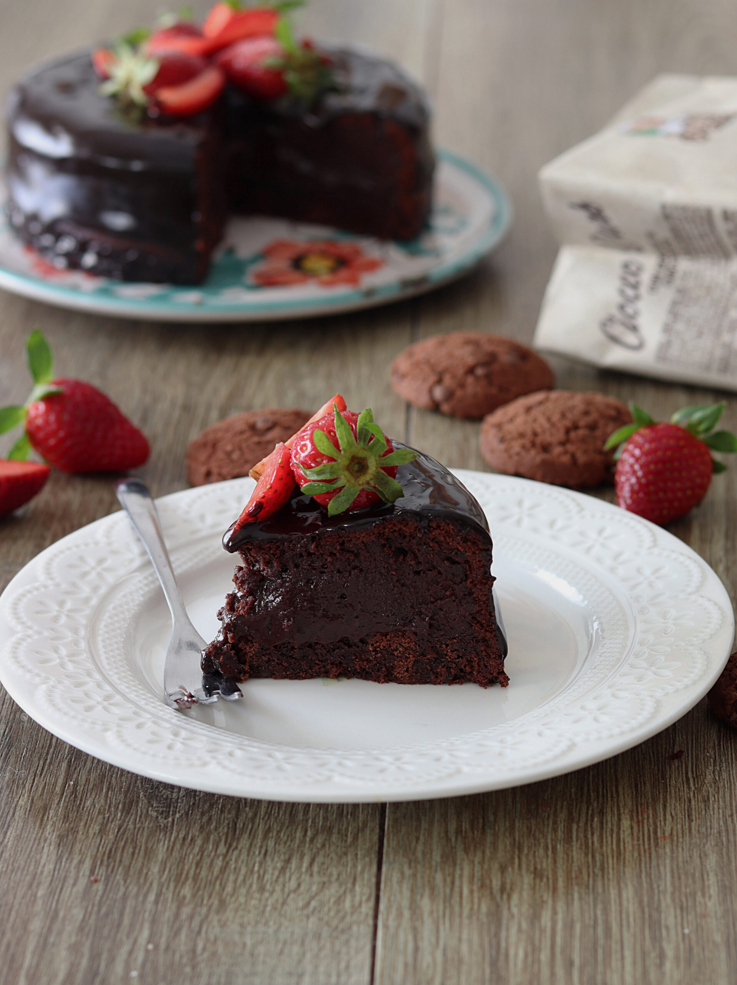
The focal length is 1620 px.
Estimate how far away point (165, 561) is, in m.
0.514
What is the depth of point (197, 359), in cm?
71.2
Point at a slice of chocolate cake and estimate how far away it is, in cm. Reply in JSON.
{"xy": [365, 589], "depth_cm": 48.8}
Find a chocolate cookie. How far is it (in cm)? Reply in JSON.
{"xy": [468, 373], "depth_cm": 66.2}
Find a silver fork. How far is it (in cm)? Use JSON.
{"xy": [182, 628], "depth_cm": 49.6}
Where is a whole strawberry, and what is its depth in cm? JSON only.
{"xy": [347, 462], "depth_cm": 46.4}
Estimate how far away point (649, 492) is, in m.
0.566
